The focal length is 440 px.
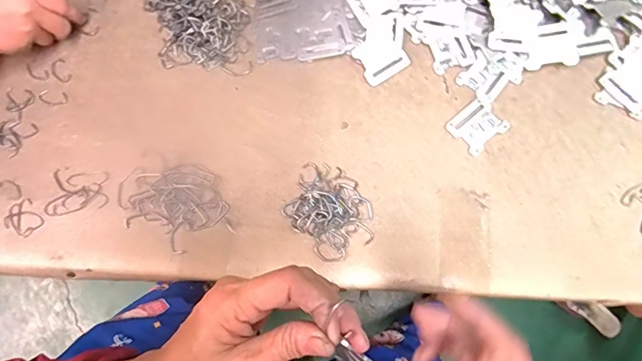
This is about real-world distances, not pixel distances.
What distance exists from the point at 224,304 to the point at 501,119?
34.8 centimetres

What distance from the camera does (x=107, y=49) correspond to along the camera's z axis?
48.2cm

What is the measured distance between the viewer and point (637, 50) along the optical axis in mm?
467

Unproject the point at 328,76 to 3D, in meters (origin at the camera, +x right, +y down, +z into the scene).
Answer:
(0.008, -0.110, 0.472)

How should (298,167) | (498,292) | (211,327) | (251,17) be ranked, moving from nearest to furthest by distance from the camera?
(211,327)
(498,292)
(298,167)
(251,17)

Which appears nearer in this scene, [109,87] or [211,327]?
[211,327]

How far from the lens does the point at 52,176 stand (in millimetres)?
442

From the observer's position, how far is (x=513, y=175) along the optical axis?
17.26 inches

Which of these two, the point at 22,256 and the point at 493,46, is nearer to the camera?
the point at 22,256

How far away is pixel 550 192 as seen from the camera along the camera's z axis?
433mm

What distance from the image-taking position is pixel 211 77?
1.553 feet

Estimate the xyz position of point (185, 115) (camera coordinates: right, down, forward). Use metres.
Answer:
(-0.140, -0.067, 0.460)

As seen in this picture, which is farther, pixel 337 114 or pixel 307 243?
pixel 337 114

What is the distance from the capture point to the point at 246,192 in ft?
1.44

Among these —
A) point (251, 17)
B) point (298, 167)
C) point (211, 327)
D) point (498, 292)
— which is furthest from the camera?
point (251, 17)

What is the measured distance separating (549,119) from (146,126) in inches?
16.34

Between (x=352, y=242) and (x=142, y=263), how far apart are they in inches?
7.84

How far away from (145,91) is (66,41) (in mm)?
106

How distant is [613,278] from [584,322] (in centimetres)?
87.1

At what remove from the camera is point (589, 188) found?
43.4 cm

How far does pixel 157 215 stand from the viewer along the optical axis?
0.43 meters

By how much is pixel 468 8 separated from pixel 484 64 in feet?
0.21

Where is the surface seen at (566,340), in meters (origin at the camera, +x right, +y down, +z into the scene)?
(0.605, 0.392, 1.086)
